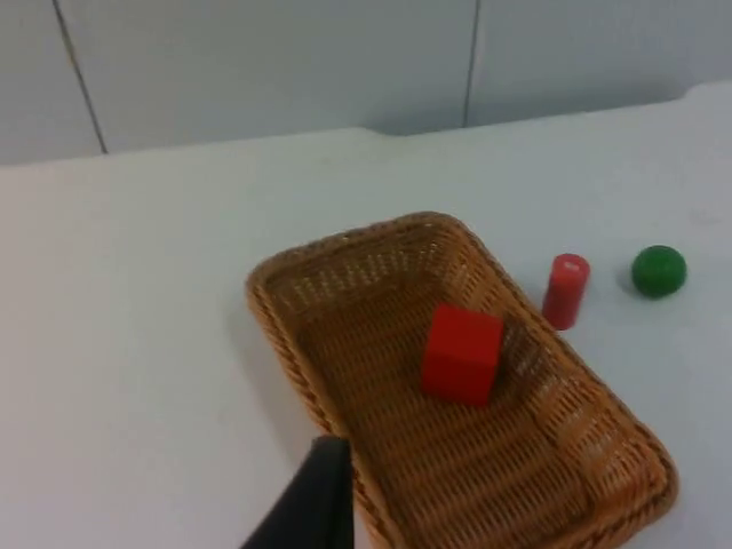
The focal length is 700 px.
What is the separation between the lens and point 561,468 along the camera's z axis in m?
0.483

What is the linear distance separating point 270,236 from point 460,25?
12.23 inches

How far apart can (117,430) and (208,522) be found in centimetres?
10.5

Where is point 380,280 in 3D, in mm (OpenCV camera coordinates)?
(8, -5, 599)

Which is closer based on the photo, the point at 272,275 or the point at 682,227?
the point at 272,275

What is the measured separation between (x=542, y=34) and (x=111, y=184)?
492 millimetres

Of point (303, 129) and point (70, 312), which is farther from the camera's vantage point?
point (303, 129)

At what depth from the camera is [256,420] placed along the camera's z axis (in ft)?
1.708

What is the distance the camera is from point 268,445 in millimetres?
505

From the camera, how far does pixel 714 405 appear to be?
1.763ft

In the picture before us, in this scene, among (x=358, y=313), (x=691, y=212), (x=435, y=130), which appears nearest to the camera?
(x=358, y=313)

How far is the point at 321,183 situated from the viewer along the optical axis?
0.732 meters

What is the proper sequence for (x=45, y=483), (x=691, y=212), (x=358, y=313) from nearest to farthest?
(x=45, y=483) → (x=358, y=313) → (x=691, y=212)

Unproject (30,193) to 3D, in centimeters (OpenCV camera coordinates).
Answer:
(-34.0, -9.3, 70.9)

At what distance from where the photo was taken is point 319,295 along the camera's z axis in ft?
1.885

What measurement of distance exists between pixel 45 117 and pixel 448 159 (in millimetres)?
420

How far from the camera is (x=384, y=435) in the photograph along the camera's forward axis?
49.9cm

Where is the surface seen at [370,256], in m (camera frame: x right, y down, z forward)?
(0.000, -0.025, 0.582)

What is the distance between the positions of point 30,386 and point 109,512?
0.136 metres

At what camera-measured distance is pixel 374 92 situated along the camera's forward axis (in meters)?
0.789

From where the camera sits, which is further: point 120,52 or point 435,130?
point 435,130

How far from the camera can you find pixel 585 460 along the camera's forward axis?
1.568 ft

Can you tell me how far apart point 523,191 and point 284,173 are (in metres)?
0.251
